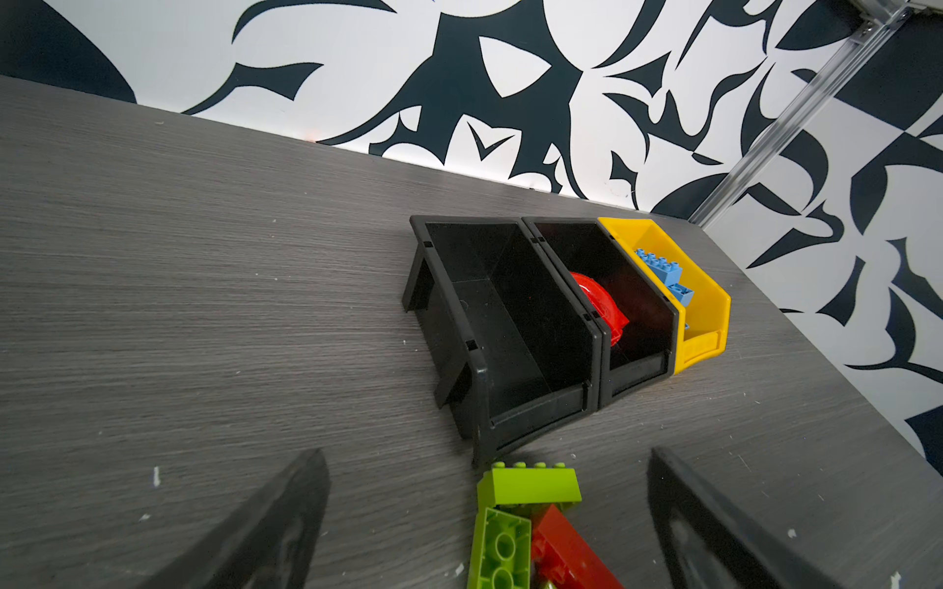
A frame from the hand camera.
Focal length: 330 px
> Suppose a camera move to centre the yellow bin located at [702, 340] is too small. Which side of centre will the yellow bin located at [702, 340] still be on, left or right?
right
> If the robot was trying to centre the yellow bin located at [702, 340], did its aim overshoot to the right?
no
